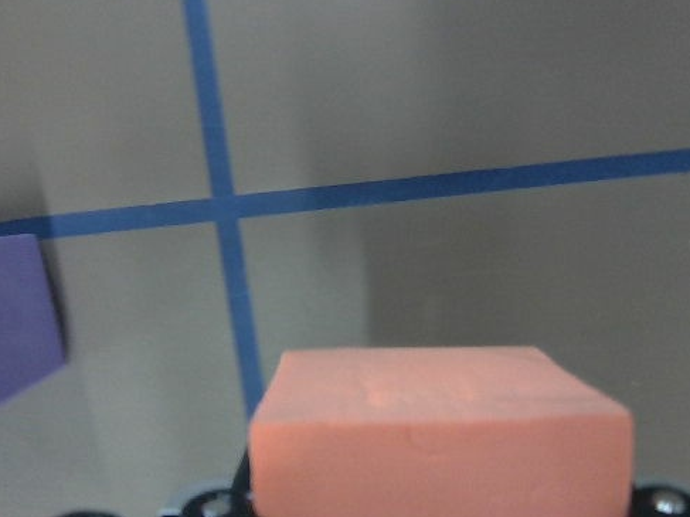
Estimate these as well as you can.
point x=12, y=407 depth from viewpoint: 29.4 cm
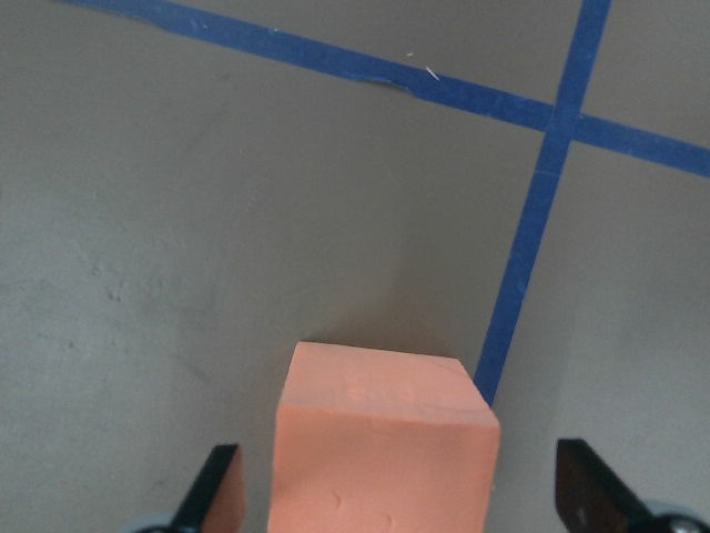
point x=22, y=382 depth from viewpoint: 19.7 cm
